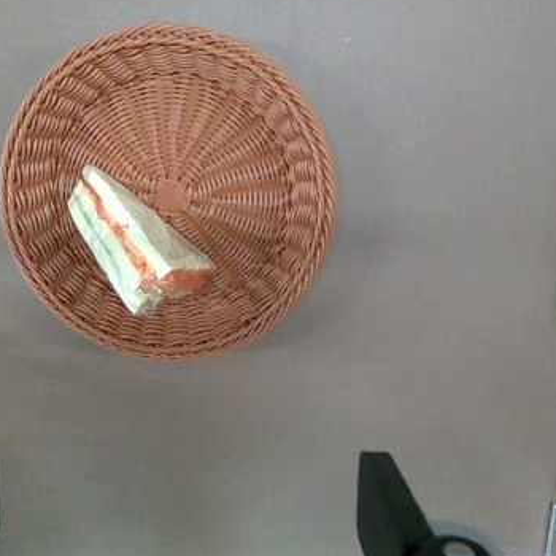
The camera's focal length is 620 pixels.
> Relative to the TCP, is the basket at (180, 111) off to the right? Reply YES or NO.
NO
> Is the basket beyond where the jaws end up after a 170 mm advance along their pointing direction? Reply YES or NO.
YES
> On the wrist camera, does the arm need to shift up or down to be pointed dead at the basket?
up
